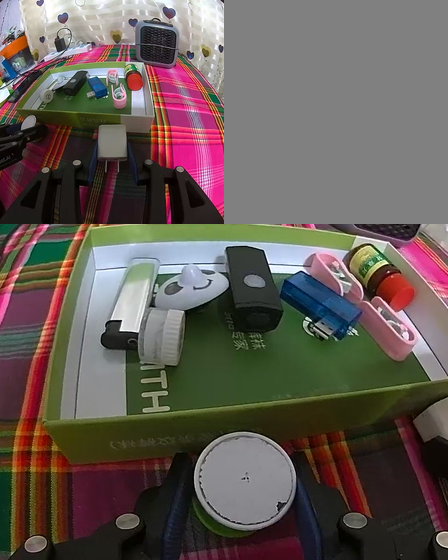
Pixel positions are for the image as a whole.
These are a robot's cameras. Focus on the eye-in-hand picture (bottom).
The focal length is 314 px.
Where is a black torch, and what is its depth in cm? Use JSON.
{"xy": [252, 288], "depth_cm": 17.1}
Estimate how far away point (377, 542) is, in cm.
6.7
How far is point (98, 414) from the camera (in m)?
0.132
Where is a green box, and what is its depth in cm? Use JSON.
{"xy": [187, 437], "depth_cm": 11.4}
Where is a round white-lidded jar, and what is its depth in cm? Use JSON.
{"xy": [245, 481], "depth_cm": 9.7}
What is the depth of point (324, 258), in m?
0.224
